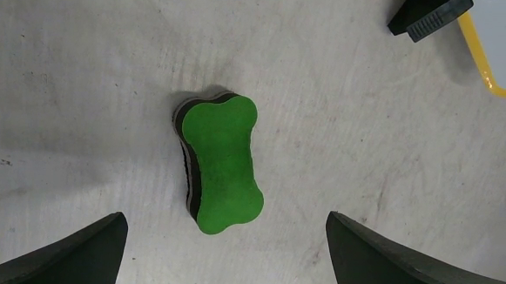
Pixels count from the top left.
Prompt: fingertips to the eraser, forward component along the gripper's axis only? Measure in centimeters.
Response: ~3.3 centimeters.

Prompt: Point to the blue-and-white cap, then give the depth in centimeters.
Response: Not in this picture.

